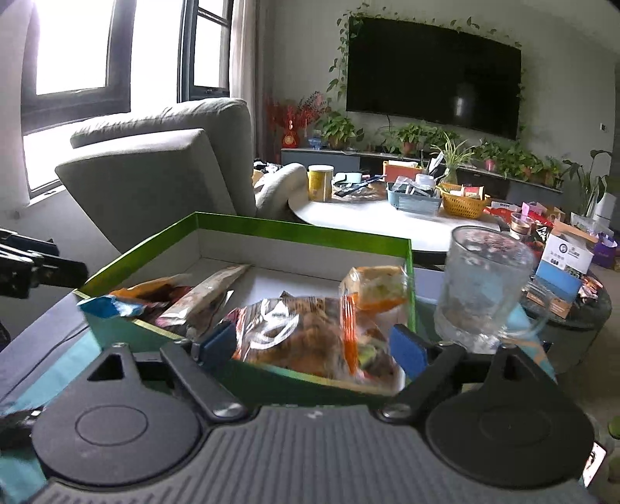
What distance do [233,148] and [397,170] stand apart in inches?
30.04

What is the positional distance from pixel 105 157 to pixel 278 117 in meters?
2.031

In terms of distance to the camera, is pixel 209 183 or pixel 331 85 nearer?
pixel 209 183

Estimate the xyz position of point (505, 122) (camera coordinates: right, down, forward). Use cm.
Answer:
(168.5, -119.8, 190.4)

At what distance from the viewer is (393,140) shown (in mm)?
2219

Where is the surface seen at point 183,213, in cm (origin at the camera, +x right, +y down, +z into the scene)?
(-30.7, -10.7, 62.4)

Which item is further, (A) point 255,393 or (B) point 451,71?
(B) point 451,71

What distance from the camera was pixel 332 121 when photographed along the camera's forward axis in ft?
7.034

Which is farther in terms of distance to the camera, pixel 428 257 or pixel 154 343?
pixel 428 257

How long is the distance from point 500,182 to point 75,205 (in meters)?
2.872

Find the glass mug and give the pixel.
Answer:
[485,286]

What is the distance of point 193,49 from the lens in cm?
143.1

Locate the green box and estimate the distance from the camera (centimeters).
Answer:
[271,232], 33.7 centimeters

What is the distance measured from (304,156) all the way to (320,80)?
0.711 metres

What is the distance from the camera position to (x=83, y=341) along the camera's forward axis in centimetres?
21.9

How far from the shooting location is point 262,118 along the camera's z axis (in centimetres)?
224.4

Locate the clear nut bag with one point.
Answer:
(306,337)

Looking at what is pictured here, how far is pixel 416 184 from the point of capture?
0.906 meters

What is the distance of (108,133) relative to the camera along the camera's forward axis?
1.783 ft

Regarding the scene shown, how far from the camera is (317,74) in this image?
2.116 m
